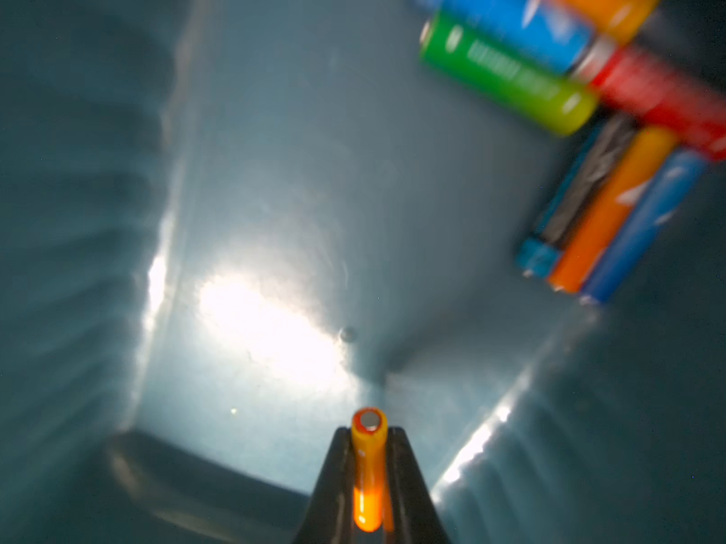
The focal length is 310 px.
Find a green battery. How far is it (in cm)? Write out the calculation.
Location: (556, 100)
Edges: (422, 32), (588, 118)
Apparent size = sqrt((588 - 422)**2 + (118 - 32)**2) = 187 px
Physical size ~ 4.6 cm
Distance = focal length * physical size / apparent size = 310 * 4.6 / 187 = 7.6 cm
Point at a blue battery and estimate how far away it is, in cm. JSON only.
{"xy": [683, 168], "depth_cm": 7.6}
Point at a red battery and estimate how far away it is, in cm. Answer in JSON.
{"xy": [640, 85], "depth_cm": 7.1}
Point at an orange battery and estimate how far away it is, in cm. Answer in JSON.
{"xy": [613, 205], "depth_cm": 8.1}
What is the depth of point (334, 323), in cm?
10.4
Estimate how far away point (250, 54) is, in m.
0.076
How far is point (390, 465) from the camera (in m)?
0.078
